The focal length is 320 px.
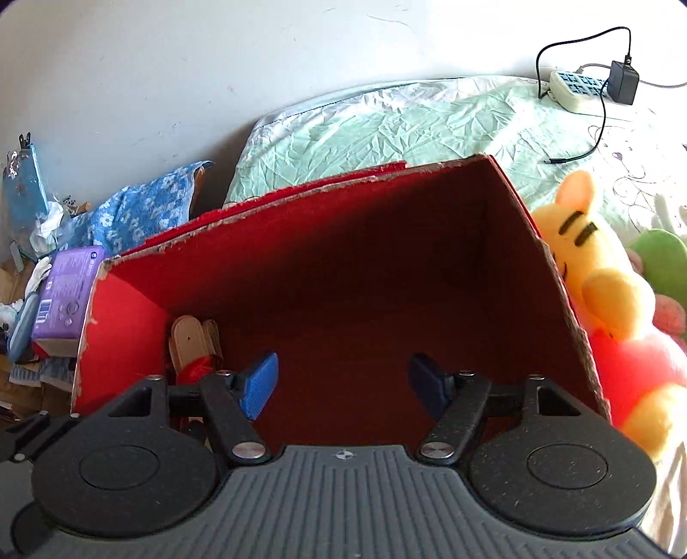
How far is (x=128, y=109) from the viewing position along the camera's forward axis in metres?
0.513

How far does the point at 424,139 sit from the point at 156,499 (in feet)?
1.686

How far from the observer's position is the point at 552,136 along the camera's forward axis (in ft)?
1.332

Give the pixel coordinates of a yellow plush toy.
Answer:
(601,283)

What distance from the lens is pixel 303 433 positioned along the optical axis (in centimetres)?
25.1

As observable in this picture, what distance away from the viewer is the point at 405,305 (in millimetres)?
297

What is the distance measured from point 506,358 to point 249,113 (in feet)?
2.035

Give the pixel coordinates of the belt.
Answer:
[188, 336]

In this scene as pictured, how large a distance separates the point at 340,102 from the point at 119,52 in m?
0.480

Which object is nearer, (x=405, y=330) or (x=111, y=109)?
(x=405, y=330)

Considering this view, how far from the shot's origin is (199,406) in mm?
81

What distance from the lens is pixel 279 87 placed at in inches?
20.74

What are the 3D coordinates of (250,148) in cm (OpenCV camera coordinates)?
(-17.9, -24.5, 54.8)

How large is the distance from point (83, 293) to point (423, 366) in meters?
0.496

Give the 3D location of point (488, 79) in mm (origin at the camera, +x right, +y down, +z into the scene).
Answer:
(276, -388, 491)

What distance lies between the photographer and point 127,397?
0.069 metres

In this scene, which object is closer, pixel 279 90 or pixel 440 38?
pixel 440 38

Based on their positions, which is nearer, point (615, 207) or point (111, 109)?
point (615, 207)

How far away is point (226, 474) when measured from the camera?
4.9 centimetres
